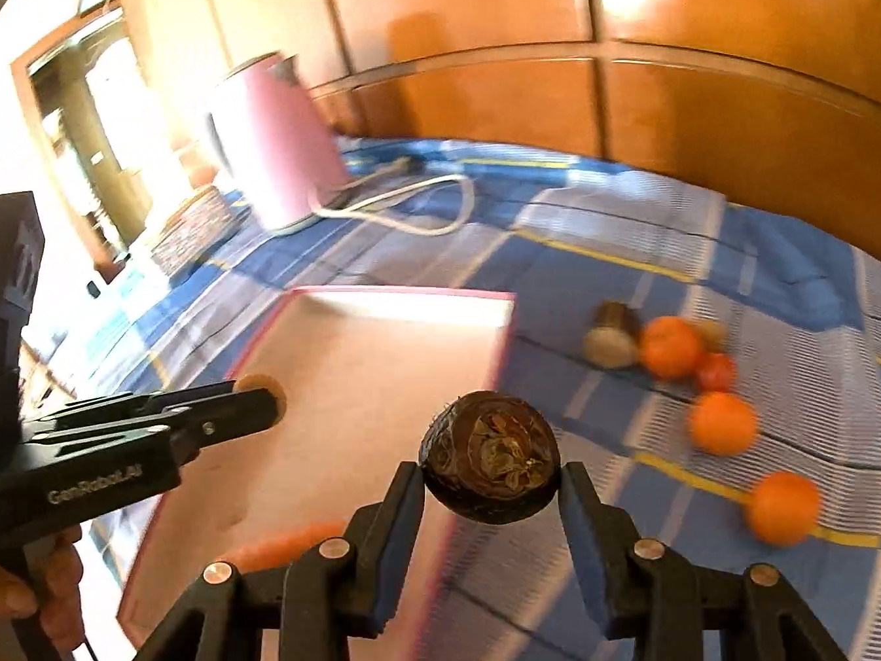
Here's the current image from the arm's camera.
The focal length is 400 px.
What horizontal direction, left or right, takes the red tomato seen at (717,371) to the dark brown round fruit seen at (491,456) in this picture? Left.
Is the width of the dark brown round fruit seen at (491,456) shorter than 8.2 centimeters? Yes.
In this photo, which way must the dark brown round fruit seen at (491,456) travel vertically to reach the cut brown fruit seen at (609,337): up or down? Up.
Please state how far the cut brown fruit seen at (609,337) has to travel left/right, up/down and forward/back, in directions relative to the camera, to get to the red tomato seen at (717,371). [centimetres] 6.0 centimeters to the right / 2.0 centimeters down / 2.4 centimeters back.
Tell me whether the cut brown fruit seen at (609,337) has to head closer to the camera or farther from the camera to reach the dark brown round fruit seen at (491,456). Closer.
